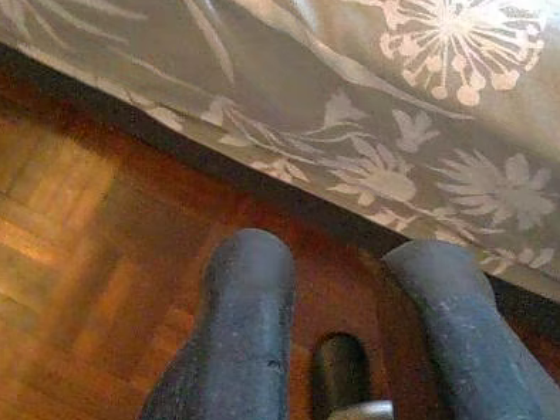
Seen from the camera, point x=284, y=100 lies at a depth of 36.9 cm.
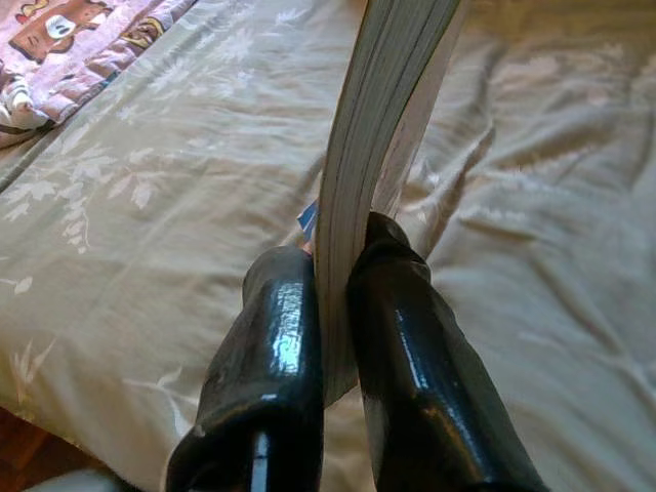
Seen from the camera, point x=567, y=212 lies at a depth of 32.4 cm.
